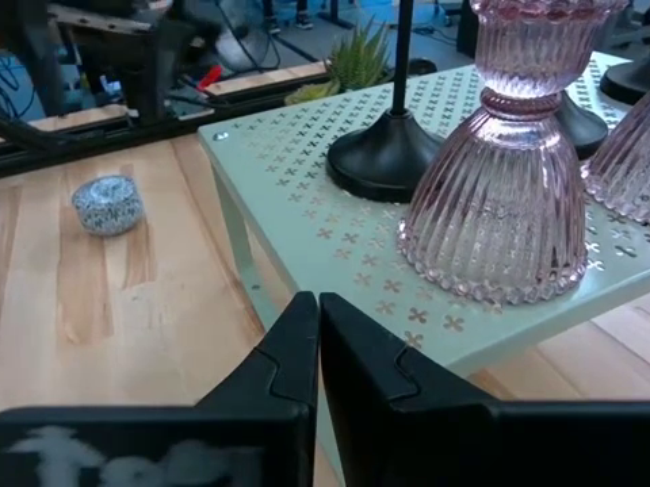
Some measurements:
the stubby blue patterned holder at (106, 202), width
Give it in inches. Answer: 2.3
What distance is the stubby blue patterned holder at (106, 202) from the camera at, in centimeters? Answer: 41.4
